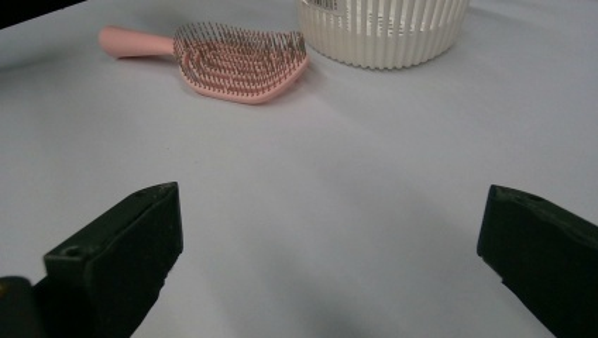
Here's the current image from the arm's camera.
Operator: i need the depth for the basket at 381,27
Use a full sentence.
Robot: The depth of the basket at 381,27 is 22.1 cm.
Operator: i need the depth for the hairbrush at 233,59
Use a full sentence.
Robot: The depth of the hairbrush at 233,59 is 26.5 cm.
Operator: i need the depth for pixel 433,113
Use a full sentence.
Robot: The depth of pixel 433,113 is 21.5 cm.
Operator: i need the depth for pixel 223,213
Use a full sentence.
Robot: The depth of pixel 223,213 is 18.4 cm.
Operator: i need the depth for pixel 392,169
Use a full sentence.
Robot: The depth of pixel 392,169 is 18.9 cm.
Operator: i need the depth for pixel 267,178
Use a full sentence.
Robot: The depth of pixel 267,178 is 19.7 cm.
